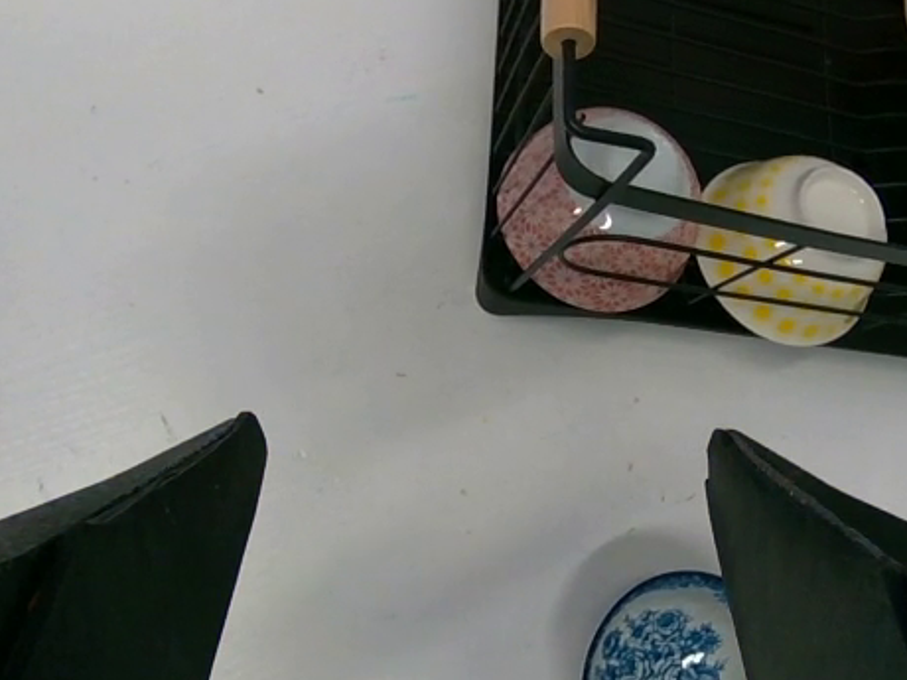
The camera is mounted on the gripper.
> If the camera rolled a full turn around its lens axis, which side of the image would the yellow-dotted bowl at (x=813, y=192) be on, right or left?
right
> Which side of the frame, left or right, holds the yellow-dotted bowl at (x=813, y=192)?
right
